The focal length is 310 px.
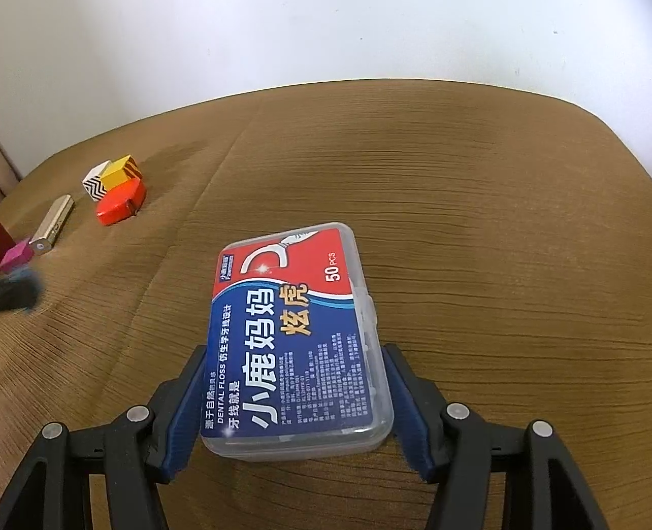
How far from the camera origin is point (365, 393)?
0.289 ft

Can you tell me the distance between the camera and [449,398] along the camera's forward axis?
4.27 inches

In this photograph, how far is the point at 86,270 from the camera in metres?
0.191

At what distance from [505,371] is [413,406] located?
2.36 inches

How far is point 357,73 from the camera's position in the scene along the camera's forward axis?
1.048 feet

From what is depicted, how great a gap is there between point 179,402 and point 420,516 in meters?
0.093

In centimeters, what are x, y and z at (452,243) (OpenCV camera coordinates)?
(6.8, -1.2, 15.7)

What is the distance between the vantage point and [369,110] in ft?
0.896

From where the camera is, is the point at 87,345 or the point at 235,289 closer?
the point at 235,289

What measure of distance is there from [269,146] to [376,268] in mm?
161

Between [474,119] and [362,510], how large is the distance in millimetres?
302

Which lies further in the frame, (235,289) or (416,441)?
(235,289)

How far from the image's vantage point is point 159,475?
55 millimetres

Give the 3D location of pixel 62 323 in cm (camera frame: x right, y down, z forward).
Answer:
(-18.7, 4.1, 16.0)

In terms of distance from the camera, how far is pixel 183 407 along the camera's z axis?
3.01 inches

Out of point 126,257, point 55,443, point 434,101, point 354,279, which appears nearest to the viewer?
point 55,443

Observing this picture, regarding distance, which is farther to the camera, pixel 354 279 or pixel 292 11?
pixel 292 11

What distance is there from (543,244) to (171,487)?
223 mm

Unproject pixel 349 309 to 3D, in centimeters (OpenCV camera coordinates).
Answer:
(0.8, 1.5, 10.8)

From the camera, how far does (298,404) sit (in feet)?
0.286

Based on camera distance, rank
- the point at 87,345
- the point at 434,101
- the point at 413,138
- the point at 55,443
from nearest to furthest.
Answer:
the point at 55,443, the point at 87,345, the point at 413,138, the point at 434,101

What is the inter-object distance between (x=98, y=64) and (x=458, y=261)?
581mm

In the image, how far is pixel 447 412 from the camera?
75mm
